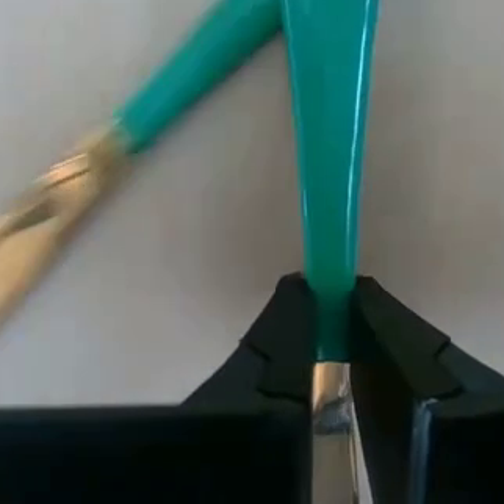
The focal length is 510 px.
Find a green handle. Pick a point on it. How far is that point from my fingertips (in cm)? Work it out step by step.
Where the fingertips would meet: pixel (324, 310), depth ≈ 10.9 cm
Green handle: pixel (238, 25), depth ≈ 10.0 cm
Forward = object depth - fingertip depth = 10.0 - 10.9 = -0.9 cm
Right of the fingertips ≈ -1.8 cm
Down from the fingertips ≈ -5.8 cm
Straight-line distance = √(forward² + right² + down²) = √((-0.9)² + (-1.8)² + (-5.8)²) = 6.1 cm
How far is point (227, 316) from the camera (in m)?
0.12
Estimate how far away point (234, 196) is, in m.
0.11
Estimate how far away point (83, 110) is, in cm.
10.8
